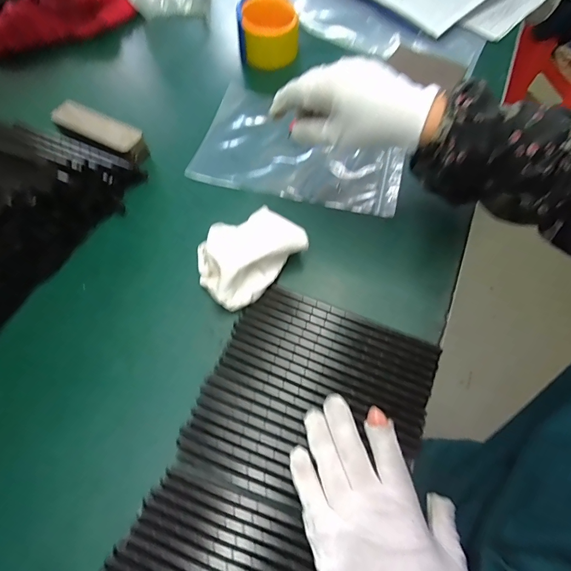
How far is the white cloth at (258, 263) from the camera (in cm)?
34.5
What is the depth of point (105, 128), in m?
0.403
